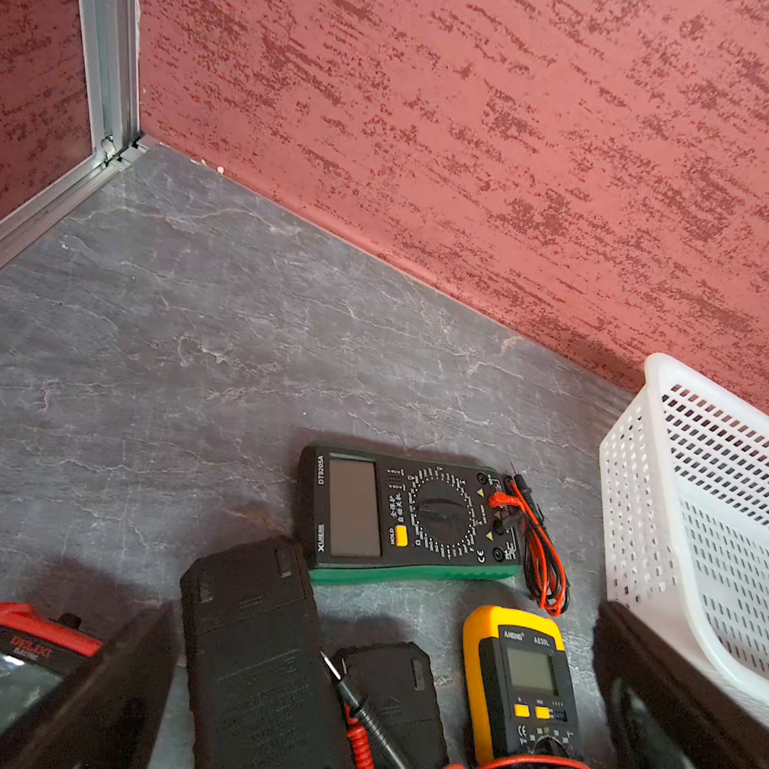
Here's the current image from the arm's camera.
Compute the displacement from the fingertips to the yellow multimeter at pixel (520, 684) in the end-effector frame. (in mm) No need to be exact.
right by 85 mm, then down by 186 mm, then forward by 95 mm
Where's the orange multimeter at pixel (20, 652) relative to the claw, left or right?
left
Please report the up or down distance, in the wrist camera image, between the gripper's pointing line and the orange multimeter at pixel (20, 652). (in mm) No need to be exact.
down by 84 mm
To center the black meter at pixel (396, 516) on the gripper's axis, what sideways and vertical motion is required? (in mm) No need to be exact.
right by 10 mm, then down by 125 mm
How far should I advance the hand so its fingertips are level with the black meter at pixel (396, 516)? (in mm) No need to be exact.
165 mm
